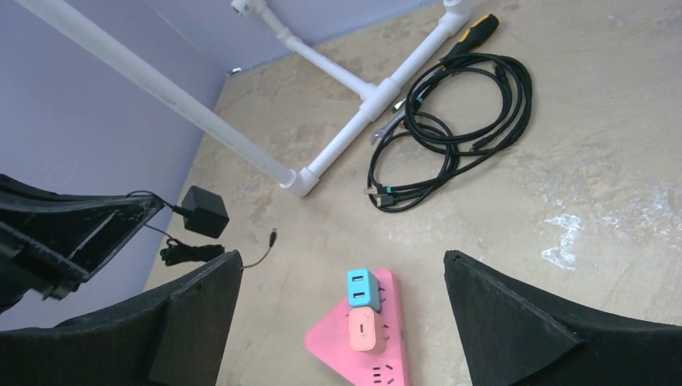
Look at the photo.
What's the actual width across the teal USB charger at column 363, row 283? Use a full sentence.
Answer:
Edge to edge, the teal USB charger at column 363, row 283 spans 3.4 cm.
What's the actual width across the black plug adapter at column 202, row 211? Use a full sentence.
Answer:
Edge to edge, the black plug adapter at column 202, row 211 spans 4.5 cm.
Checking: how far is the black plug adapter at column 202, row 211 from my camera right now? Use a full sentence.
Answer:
The camera is separated from the black plug adapter at column 202, row 211 by 31.7 cm.
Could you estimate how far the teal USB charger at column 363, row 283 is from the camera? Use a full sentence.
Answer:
Looking through the camera, the teal USB charger at column 363, row 283 is about 37.2 cm away.
